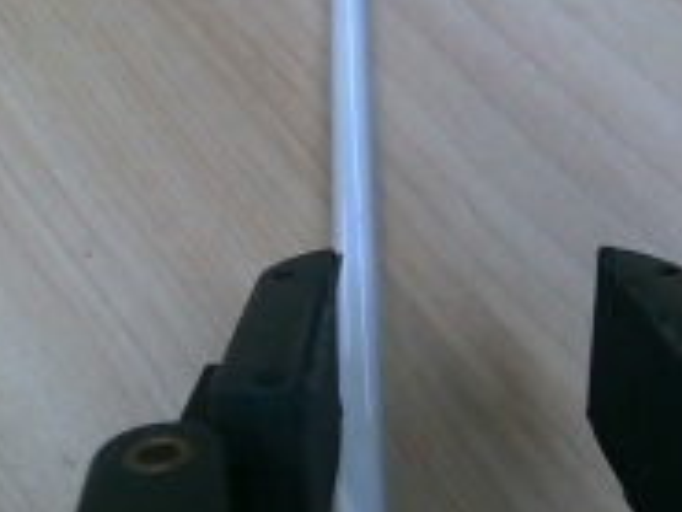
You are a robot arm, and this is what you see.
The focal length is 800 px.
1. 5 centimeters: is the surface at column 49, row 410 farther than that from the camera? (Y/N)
Y
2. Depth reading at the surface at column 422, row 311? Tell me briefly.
About 12.4 centimeters from the camera.
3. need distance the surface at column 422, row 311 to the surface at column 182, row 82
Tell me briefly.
5.4 centimeters
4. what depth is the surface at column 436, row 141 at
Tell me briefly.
I'd estimate 13.0 centimeters.
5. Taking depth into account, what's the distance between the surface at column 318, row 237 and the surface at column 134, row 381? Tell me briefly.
Somewhere around 3.5 centimeters.
